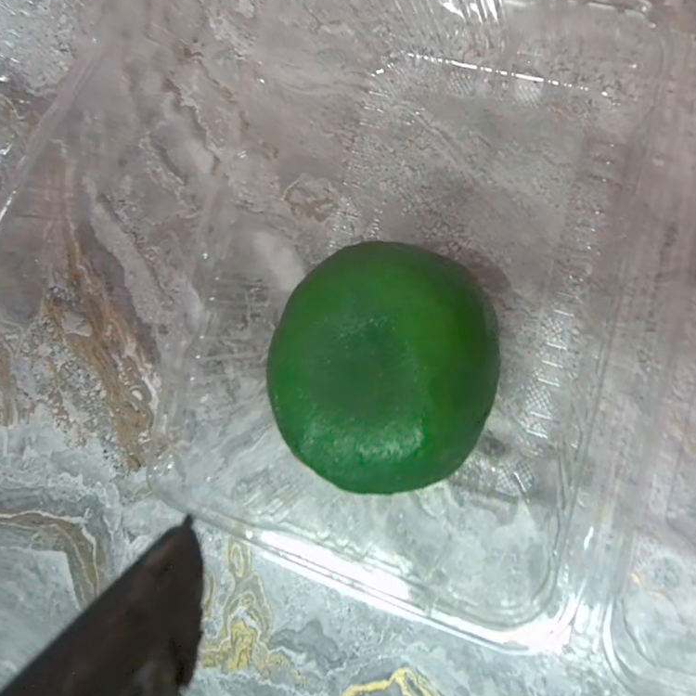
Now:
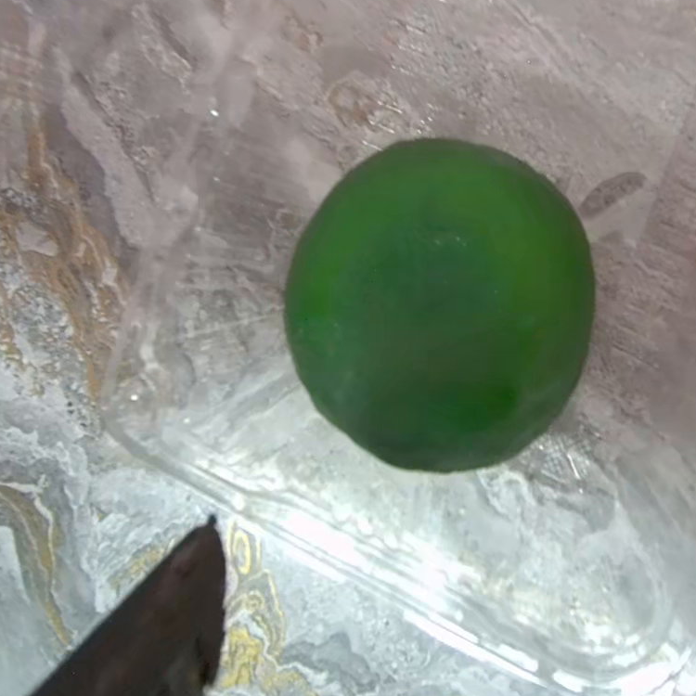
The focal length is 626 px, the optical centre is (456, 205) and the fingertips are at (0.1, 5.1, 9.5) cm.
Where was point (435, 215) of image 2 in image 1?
[365, 305]
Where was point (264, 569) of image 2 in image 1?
[254, 572]
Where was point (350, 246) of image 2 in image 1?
[308, 331]
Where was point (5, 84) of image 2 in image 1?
[49, 208]
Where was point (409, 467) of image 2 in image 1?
[359, 491]
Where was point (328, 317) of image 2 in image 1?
[294, 384]
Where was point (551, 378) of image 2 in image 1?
[455, 416]
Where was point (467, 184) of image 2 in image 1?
[386, 279]
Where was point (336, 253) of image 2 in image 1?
[298, 337]
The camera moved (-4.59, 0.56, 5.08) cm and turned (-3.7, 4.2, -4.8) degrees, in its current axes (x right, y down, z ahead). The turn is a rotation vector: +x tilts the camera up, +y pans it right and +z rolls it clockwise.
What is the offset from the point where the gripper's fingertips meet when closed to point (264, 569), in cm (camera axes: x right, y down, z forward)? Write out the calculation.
Match in image 1: (254, 572)
Lens distortion: small
With the camera's turn undone = (254, 572) rotated by (3.7, -4.2, 4.8) degrees = (181, 509)
Shift in x = 181 − 264 = -83 px
Pixels from centre = 181 − 456 = -275 px
Depth = (focal length × move right − pixels from centre × move ahead) ÷ shift = (626 × (-4.59) − (-275) × 5.08) ÷ (-83) = (-2873.34 − (-1397)) ÷ (-83) = -1476.34 ÷ (-83) = 17.8 cm
Right of the camera ≈ -5.5 cm
Down from the camera ≈ 9.7 cm
Offset = (right, down, depth) − fingertips = (-5.5, 9.7, 17.8) − (0.1, 5.1, 9.5) = (-5.6, 4.6, 8.3) cm
Between the fingers? no
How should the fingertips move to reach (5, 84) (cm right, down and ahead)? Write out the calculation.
Match in image 1: (49, 208)
Lens distortion: small, but non-square pixels can throw off triangulation
Estimated depth ≈ 20.7 cm
Right of the camera ≈ -15.0 cm
Down from the camera ≈ -3.7 cm
Offset = (right, down, depth) − fingertips = (-15.0, -3.7, 20.7) − (0.1, 5.1, 9.5) = (-15.1, -8.8, 11.2) cm
Between the fingers? no
